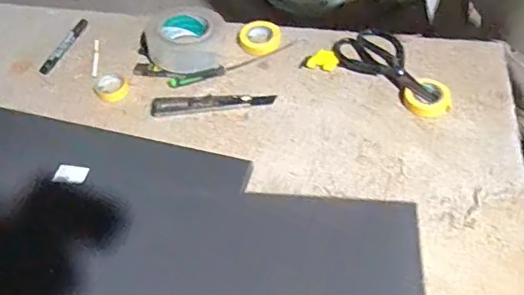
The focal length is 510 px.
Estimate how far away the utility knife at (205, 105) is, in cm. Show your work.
Opposite edges: (151, 107), (273, 102)
Real span parallel to the image plane ≈ 18.5 cm
Span in pixels = √((273 - 151)² + (107 - 102)²) = 122 px
Distance = focal length · real span / span in pixels = 510 · 18.5 / 122 = 77.3 cm
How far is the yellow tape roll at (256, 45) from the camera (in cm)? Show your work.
Opposite edges: (237, 38), (281, 38)
Real span parallel to the image plane ≈ 7.2 cm
Span in pixels = 281 - 237 = 44 px
Distance = focal length · real span / span in pixels = 510 · 7.2 / 44 = 83.5 cm
